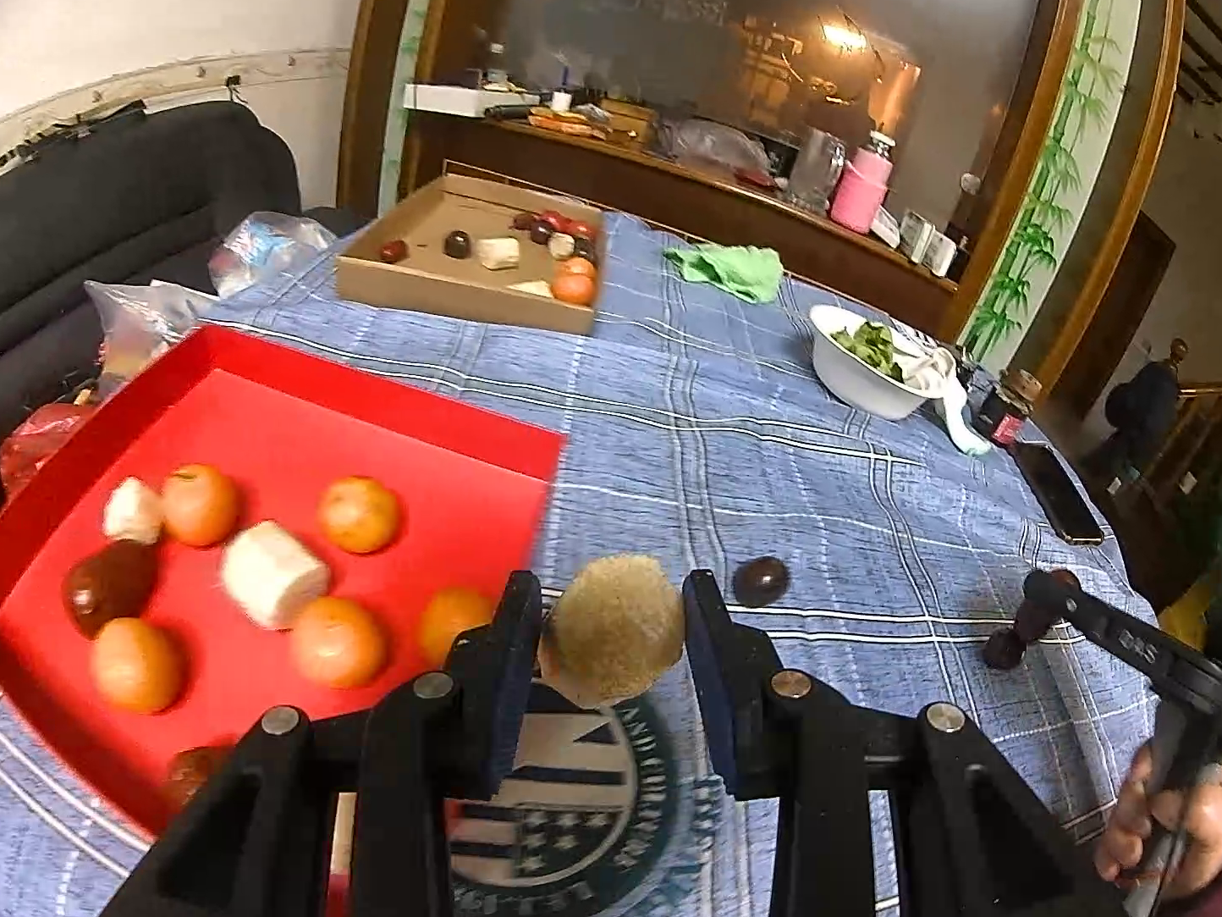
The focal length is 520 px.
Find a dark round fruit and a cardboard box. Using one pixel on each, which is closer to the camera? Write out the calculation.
Dark round fruit: pixel (762, 580), depth ≈ 23.6 cm
Cardboard box: pixel (432, 282), depth ≈ 34.5 cm
Depths: 23.6 < 34.5
Closer: dark round fruit
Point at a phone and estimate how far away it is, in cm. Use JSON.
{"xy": [1043, 477], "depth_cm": 43.5}
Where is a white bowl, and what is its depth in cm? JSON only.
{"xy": [846, 378], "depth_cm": 41.8}
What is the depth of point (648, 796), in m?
0.161
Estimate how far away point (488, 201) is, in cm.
57.7
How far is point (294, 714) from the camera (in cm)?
6.6
